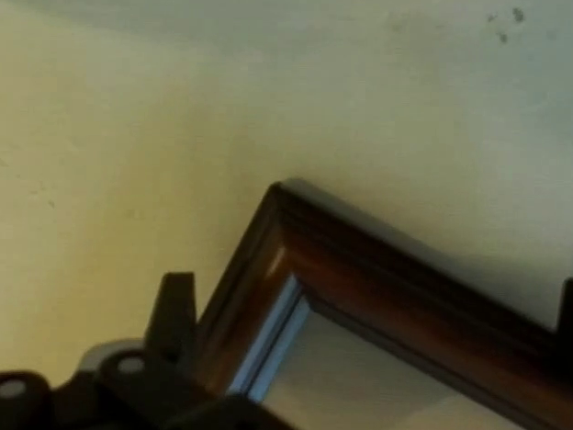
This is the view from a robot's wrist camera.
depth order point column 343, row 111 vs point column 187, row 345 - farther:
point column 343, row 111
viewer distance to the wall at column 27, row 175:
19 centimetres
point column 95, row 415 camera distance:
11 centimetres
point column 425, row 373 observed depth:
18 centimetres
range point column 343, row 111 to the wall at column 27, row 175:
9 centimetres
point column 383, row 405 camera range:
19 centimetres
